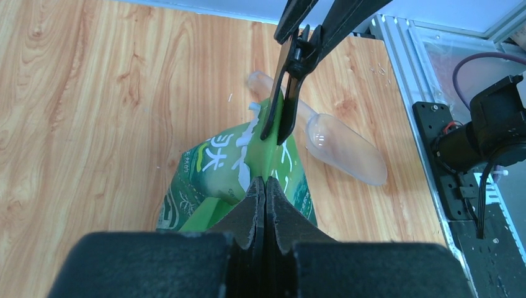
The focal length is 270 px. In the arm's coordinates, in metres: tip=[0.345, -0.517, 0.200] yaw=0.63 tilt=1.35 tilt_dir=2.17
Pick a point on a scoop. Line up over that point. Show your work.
Scoop: at (337, 145)
Where the gripper would land: (237, 235)
Offset right in the image ≈ 0.133 m
Offset up in the image ≈ 0.128 m
Image right, in the arm's axes = (cos(yaw), sin(yaw)) = (cos(0.63), sin(0.63)) = (0.808, 0.589)
Image up, in the arm's axes = (-sin(yaw), cos(yaw)) = (-0.589, 0.808)
Move = offset right · image right + offset up · image up = 0.133 · (0.808, 0.589) + 0.128 · (-0.589, 0.808) = (0.032, 0.182) m
Target = tip + move = (0.345, -0.517) + (0.032, 0.182) = (0.377, -0.335) m
Length of the move = √(0.032² + 0.182²) = 0.185 m
Lined up before moving (within 0.02 m)? 0.185 ≥ 0.02, so no
